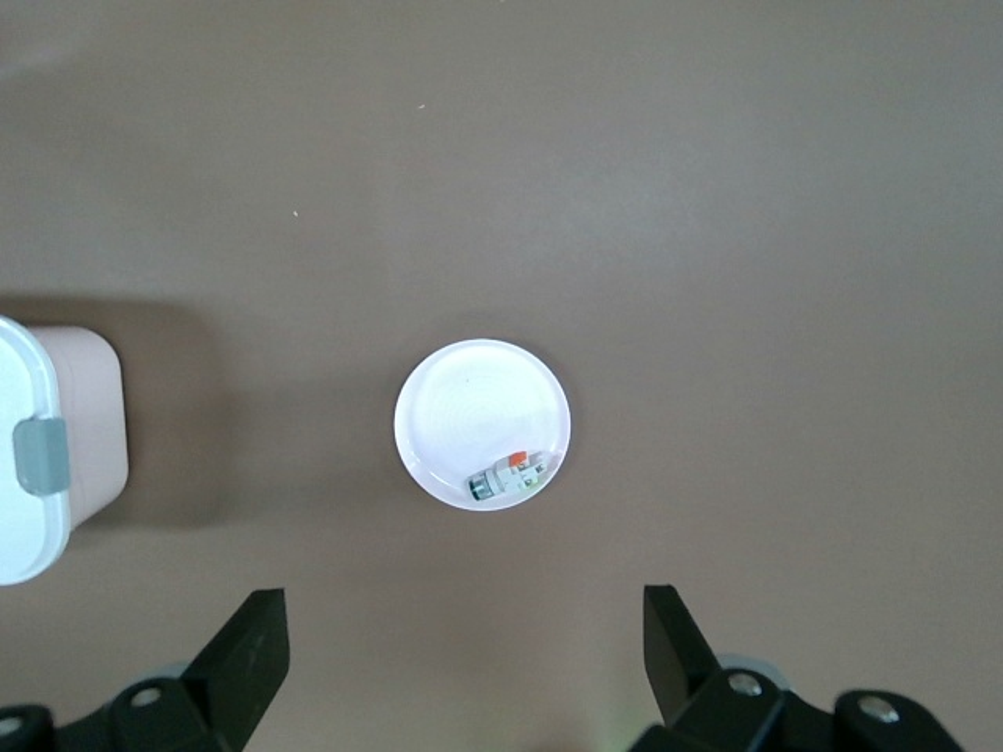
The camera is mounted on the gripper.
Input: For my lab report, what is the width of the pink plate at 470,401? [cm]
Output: 18.4 centimeters or so.
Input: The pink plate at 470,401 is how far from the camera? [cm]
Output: I'd estimate 64.6 centimeters.
